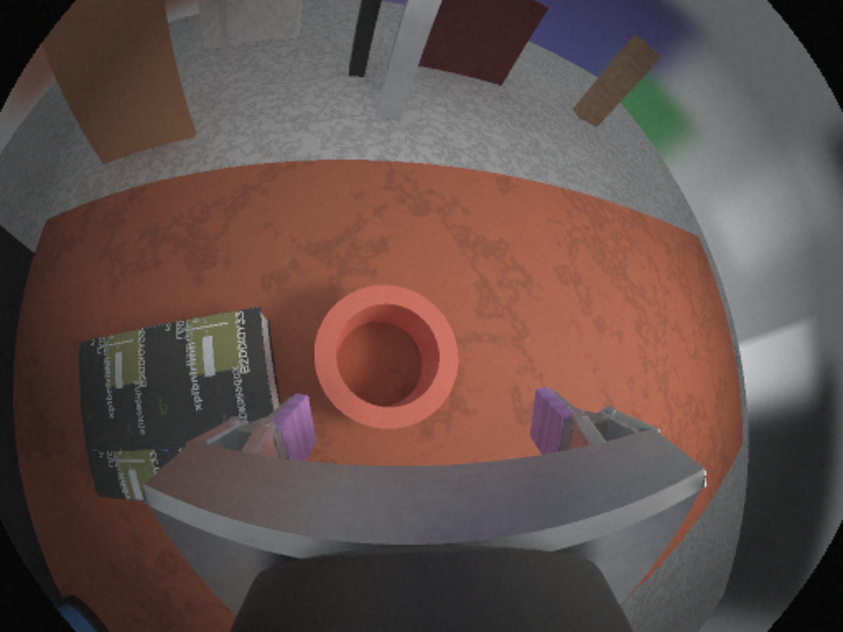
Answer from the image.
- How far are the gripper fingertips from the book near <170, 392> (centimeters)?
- 19.7 cm
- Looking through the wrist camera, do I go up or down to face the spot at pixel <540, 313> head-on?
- up
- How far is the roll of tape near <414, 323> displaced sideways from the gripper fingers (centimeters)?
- left 0.5 cm
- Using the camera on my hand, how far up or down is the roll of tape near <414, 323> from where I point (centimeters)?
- up 2.5 cm
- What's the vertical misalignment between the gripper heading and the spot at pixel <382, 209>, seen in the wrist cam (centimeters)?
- up 13.4 cm
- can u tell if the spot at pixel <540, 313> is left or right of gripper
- right
